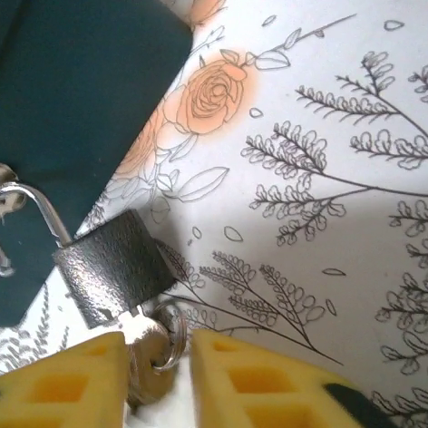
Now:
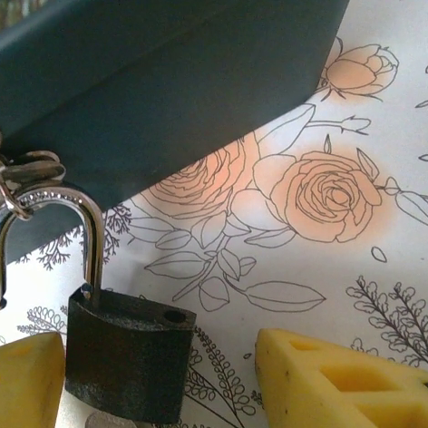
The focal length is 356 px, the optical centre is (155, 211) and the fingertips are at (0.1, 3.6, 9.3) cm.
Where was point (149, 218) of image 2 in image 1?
[114, 181]
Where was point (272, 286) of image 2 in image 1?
[192, 181]
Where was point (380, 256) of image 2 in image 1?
[256, 112]
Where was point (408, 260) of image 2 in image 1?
[278, 102]
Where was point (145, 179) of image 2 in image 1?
[102, 166]
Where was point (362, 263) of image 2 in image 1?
[245, 126]
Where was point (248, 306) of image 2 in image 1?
[181, 205]
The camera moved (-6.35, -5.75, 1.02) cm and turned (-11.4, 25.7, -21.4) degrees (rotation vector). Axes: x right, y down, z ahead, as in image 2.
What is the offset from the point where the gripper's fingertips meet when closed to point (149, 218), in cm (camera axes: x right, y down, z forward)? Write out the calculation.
In image 1: (114, 181)
Lens distortion: small
Corrected for the turn = (114, 181) rotated by (11.4, -25.7, 21.4) degrees = (-39, 46)
Disparity in x = -39 - 149 = -188 px
Pixels from centre = -39 - 155 = -194 px
Depth = (focal length * move right - pixels from centre * move ahead) / disparity = (356 * (-6.35) - (-194) * 1.02) / (-188) = (-2260.6 - (-197.88)) / (-188) = -2062.72 / (-188) = 11.0 cm
Right of the camera = (x - centre x) * depth / focal length = (149 - 155) * 11.0 / 356 = -0.2 cm
Down from the camera = (y - centre y) * depth / focal length = (218 - 211) * 11.0 / 356 = 0.2 cm
Offset = (right, down, depth) - fingertips = (-0.2, 0.2, 11.0) - (0.1, 3.6, 9.3) = (-0.3, -3.4, 1.7) cm
If I closed now, would that point be between the fingertips? no
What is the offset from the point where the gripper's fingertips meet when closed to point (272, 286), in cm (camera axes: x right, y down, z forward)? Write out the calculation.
In image 1: (192, 181)
Lens distortion: small
Corrected for the turn = (192, 181) rotated by (11.4, -25.7, 21.4) degrees = (53, 90)
Disparity in x = 53 - 272 = -219 px
Pixels from centre = 53 - 155 = -102 px
Depth = (focal length * move right - pixels from centre * move ahead) / disparity = (356 * (-6.35) - (-102) * 1.02) / (-219) = (-2260.6 - (-104.04)) / (-219) = -2156.56 / (-219) = 9.8 cm
Right of the camera = (x - centre x) * depth / focal length = (272 - 155) * 9.8 / 356 = 3.2 cm
Down from the camera = (y - centre y) * depth / focal length = (286 - 211) * 9.8 / 356 = 2.1 cm
Offset = (right, down, depth) - fingertips = (3.2, 2.1, 9.8) - (0.1, 3.6, 9.3) = (3.1, -1.5, 0.5) cm
If I closed now, would that point be between the fingertips? maybe
